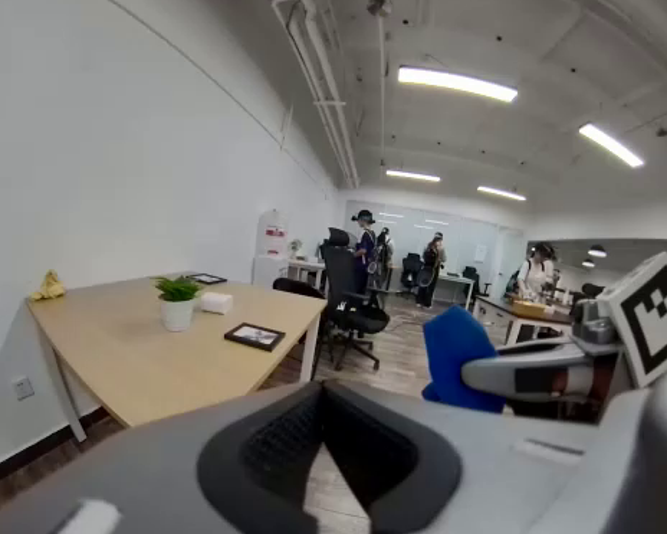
Of the spot at (293, 98) and the spot at (308, 215), is the latter farther from the camera?
=> yes
From where the camera sits, does the spot at (275, 105) lie nearer than the spot at (401, 323)?
=> yes
Camera-to-spot at (316, 187) range? Report lengths in meters.
=> 3.73 m
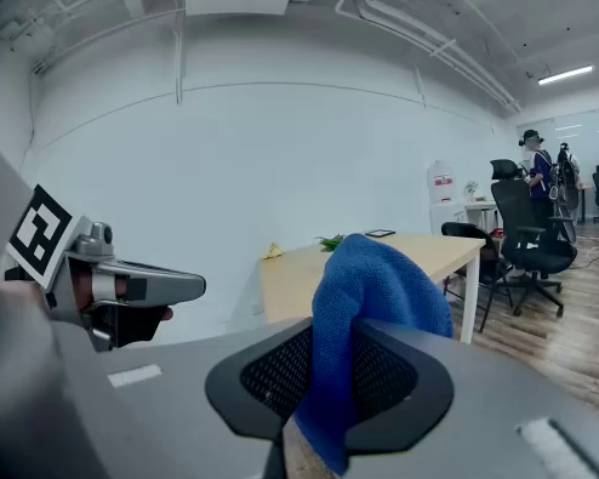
Of the spot at (216, 130) and the spot at (347, 285), is the latter farther from the camera?
=> no
From where the camera sits, does the spot at (290, 380) lie nearer than the spot at (252, 262)?
=> yes
Camera-to-spot at (384, 224) range? Report lengths in meters.
=> 1.59 m
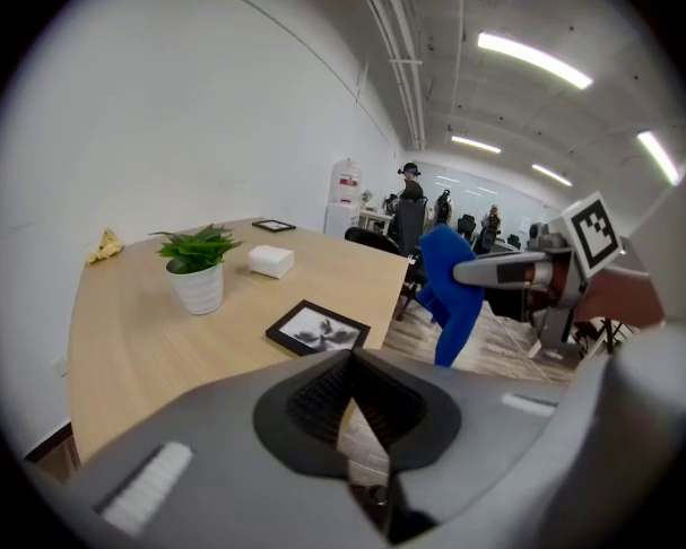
Of the spot at (458, 199) and the spot at (239, 348), is the latter farther from the camera?
=> no
From where the camera sits, does the spot at (399, 119) lie nearer than the spot at (357, 295)?
=> no
Camera-to-spot at (270, 331) range? Report lengths in meters.
=> 0.26 m
